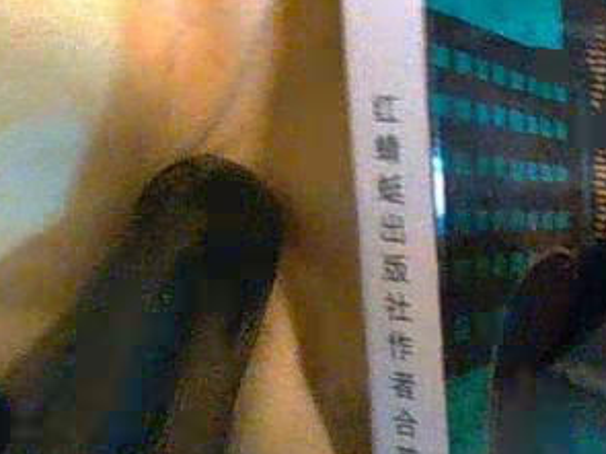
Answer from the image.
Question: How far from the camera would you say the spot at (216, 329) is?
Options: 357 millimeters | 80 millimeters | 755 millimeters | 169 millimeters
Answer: 80 millimeters

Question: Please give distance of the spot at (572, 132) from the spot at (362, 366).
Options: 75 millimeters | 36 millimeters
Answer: 36 millimeters

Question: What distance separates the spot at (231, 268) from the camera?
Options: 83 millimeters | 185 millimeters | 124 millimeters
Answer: 83 millimeters

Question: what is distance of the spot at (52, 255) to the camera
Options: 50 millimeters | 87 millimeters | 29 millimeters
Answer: 87 millimeters

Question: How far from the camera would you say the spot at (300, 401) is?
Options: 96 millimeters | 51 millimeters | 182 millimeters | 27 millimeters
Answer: 96 millimeters

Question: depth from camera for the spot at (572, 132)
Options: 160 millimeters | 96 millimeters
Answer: 96 millimeters

